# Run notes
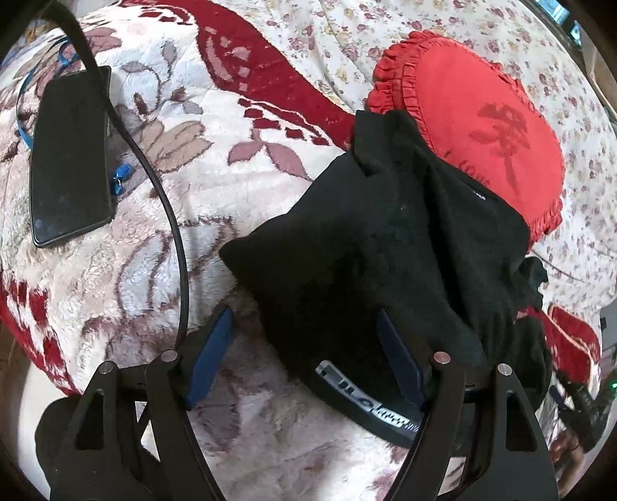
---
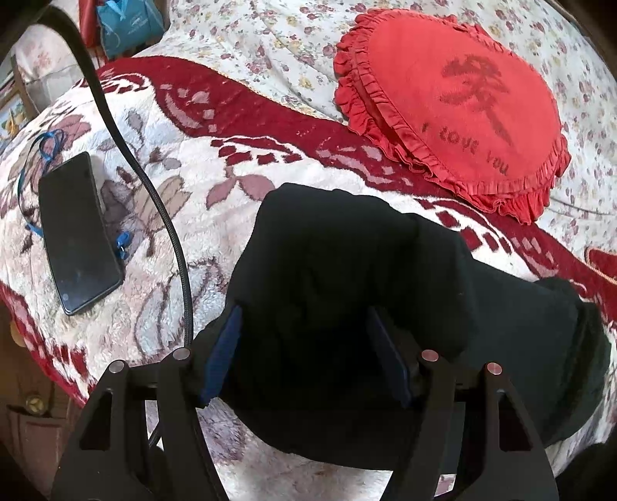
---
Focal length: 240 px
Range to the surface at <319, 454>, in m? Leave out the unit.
0.092
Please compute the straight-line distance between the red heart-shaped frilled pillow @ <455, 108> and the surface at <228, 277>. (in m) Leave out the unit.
0.306
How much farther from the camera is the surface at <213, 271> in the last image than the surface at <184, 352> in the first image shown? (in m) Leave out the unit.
0.089
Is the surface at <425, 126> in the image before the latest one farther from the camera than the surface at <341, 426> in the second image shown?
Yes
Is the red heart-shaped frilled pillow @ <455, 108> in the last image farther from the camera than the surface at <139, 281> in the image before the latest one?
Yes
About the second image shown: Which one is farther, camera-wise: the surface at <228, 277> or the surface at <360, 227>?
surface at <228, 277>
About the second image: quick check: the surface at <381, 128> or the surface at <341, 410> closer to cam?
surface at <341, 410>
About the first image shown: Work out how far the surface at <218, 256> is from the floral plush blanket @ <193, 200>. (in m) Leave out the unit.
0.047
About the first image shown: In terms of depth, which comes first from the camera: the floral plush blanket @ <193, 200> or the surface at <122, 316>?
surface at <122, 316>
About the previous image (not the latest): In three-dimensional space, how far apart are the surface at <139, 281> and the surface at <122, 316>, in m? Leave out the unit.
0.024
